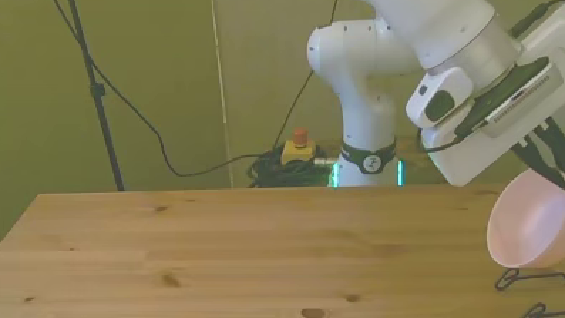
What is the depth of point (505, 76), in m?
0.56
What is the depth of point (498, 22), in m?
0.54
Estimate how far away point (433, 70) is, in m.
0.57
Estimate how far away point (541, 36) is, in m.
0.56
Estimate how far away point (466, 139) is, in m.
0.60
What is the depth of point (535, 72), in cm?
57.4
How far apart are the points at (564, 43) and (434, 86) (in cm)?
13.2
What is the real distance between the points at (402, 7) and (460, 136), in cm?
14.9
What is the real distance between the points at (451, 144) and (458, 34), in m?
0.12
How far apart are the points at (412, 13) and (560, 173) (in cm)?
24.6
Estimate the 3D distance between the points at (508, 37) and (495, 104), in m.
0.07
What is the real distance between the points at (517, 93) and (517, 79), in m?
0.01
